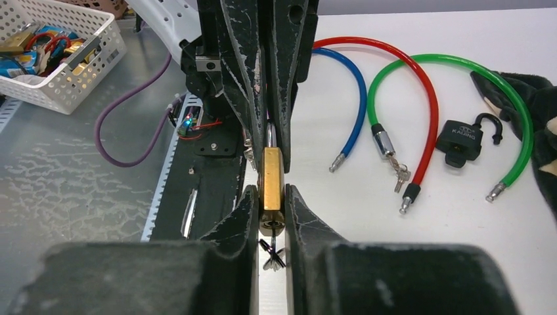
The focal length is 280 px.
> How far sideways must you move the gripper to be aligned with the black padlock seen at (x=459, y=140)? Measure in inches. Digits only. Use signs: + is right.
+10
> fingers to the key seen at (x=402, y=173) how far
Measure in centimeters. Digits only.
32
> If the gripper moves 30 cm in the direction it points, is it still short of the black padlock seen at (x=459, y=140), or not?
no
